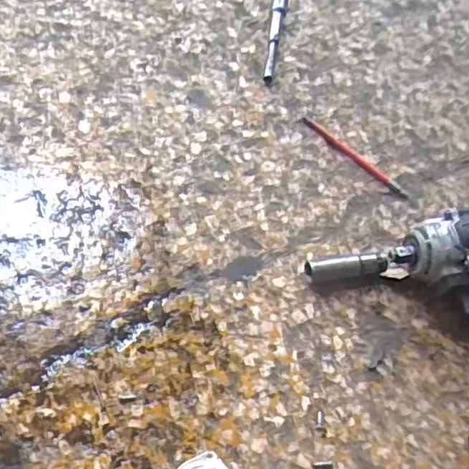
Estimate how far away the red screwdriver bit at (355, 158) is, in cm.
63.8
